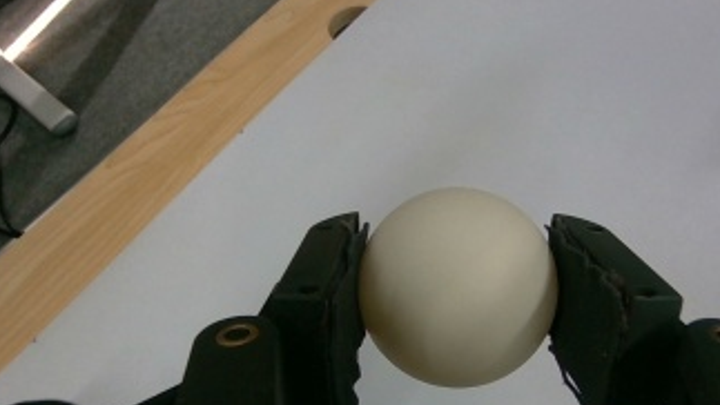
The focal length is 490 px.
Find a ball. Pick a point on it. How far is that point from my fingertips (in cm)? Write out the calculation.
Where the fingertips would meet: at (451, 270), depth ≈ 11.4 cm
Ball: at (458, 279), depth ≈ 8.6 cm
Forward = object depth - fingertip depth = 8.6 - 11.4 = -2.8 cm
Right of the fingertips ≈ -0.1 cm
Down from the fingertips ≈ 0.0 cm
Total distance = √(forward² + right² + down²) = √((-2.8)² + (-0.1)² + 0.0²) = 2.8 cm
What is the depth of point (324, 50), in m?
0.41
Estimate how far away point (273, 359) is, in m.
0.07
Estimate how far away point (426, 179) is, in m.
0.34
